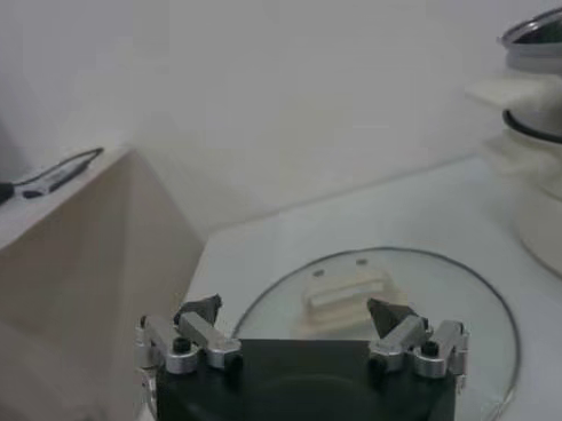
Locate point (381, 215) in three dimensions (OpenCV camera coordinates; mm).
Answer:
(151, 8, 564)

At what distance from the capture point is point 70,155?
651mm

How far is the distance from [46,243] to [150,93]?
374 millimetres

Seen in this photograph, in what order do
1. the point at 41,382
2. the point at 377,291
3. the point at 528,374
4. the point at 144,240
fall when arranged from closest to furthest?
the point at 528,374
the point at 377,291
the point at 144,240
the point at 41,382

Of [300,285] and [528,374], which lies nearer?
[528,374]

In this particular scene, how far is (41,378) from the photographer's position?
0.890 m

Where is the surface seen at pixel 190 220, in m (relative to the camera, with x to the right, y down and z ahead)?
(-0.169, 0.018, 0.702)

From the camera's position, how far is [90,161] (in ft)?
1.746

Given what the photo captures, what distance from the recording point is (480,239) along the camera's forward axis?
447 millimetres

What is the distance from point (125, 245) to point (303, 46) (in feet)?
1.603

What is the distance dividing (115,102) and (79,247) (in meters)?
0.302

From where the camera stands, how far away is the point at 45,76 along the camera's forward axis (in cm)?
59.6

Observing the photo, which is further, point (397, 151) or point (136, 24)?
point (397, 151)

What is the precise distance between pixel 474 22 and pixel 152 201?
1.971 ft

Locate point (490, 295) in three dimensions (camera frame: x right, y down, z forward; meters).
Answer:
(0.205, 0.083, 0.366)

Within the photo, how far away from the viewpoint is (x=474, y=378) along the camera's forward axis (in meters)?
0.300

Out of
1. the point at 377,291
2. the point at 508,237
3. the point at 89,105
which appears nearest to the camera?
the point at 377,291

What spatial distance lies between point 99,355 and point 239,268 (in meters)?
0.524

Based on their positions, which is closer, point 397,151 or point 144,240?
point 397,151

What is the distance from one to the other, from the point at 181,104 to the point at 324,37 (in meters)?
0.249

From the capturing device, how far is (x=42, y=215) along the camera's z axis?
413 mm

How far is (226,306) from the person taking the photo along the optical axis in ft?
1.594

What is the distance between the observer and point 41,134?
0.637 meters
